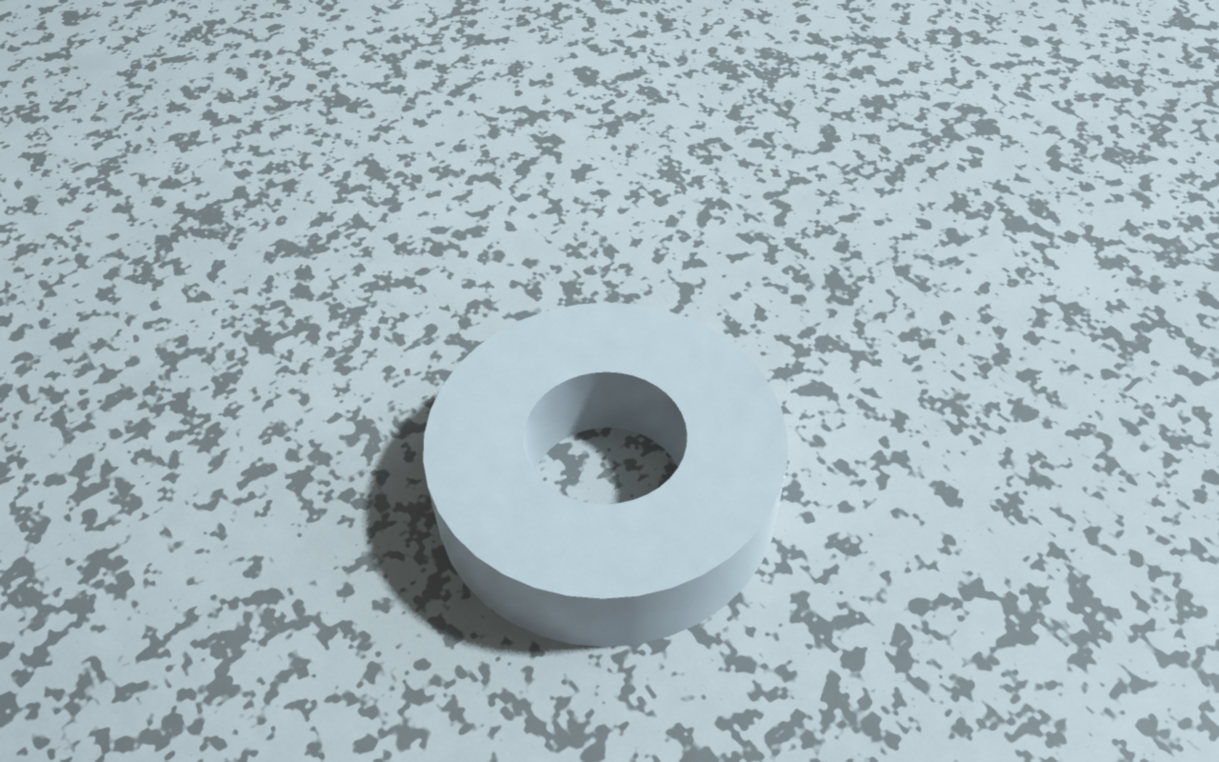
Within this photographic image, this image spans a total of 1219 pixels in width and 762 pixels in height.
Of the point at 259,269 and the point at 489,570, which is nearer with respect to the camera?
the point at 489,570

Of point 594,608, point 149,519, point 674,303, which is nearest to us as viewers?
point 594,608

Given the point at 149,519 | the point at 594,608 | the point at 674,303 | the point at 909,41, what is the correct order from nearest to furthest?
the point at 594,608 < the point at 149,519 < the point at 674,303 < the point at 909,41

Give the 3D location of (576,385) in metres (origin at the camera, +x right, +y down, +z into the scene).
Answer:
(-0.007, 0.001, 0.225)

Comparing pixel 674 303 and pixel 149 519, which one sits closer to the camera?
pixel 149 519

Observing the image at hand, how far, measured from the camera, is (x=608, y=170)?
0.292 meters

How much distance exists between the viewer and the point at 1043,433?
0.235 meters

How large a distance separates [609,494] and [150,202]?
0.152 m

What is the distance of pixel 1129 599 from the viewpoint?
0.210 metres

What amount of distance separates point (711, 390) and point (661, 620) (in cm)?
4.8

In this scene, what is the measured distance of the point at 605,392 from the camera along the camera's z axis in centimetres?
22.8

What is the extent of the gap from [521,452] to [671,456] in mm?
37

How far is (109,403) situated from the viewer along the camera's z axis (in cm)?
24.4

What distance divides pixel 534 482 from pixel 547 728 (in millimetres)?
44

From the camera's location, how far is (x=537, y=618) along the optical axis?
201mm

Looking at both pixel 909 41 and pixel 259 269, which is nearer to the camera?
pixel 259 269

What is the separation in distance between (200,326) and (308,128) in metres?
0.076

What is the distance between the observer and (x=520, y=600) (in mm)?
199

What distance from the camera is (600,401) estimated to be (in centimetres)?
23.1

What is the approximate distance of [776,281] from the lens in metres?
0.265

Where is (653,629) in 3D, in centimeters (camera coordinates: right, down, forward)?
(0.8, 4.6, 20.2)

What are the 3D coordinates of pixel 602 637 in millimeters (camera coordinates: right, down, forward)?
(-1, 48, 202)

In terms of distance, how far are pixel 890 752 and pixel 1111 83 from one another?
216 mm
